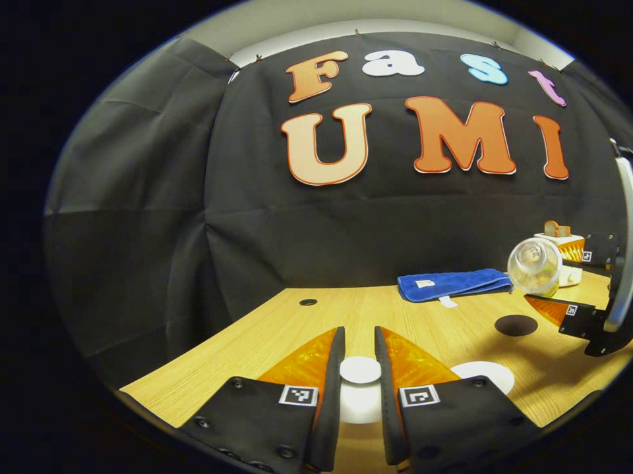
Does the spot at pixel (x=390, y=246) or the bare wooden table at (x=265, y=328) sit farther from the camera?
spot at pixel (x=390, y=246)
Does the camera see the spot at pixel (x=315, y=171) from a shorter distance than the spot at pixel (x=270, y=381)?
No.
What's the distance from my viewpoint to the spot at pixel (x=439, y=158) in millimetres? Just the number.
528
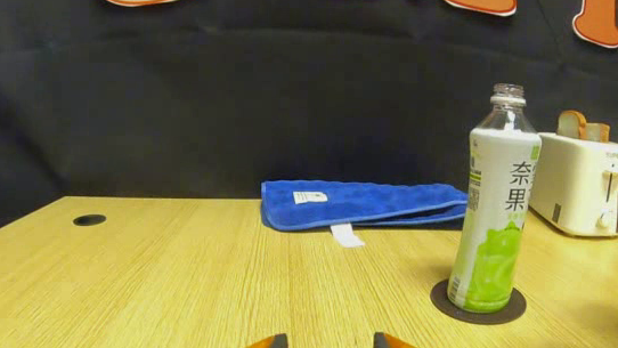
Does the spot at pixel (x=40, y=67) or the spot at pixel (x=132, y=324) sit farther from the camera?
spot at pixel (x=40, y=67)
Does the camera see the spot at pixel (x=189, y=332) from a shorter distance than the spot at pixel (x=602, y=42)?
Yes.
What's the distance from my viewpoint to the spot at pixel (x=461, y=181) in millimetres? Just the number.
642
